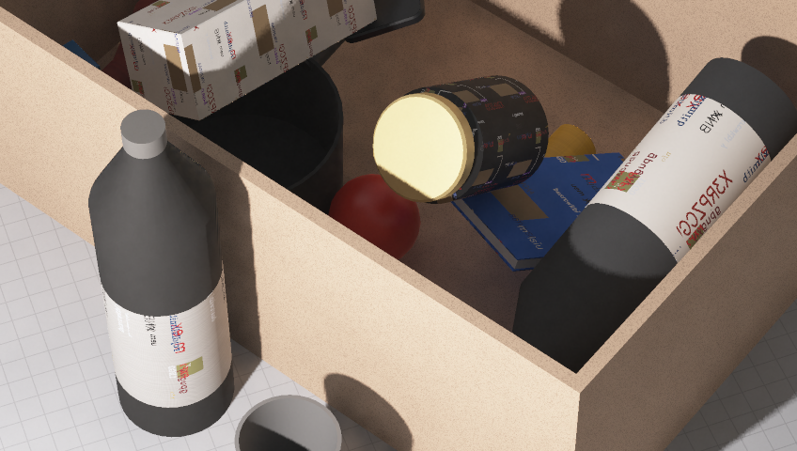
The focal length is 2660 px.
the jar @ <461, 139> camera distance: 1.88 m
the box @ <227, 46> observed depth: 1.98 m
the bottle @ <163, 282> camera range: 1.83 m
the spot at <51, 141> z-depth: 2.02 m
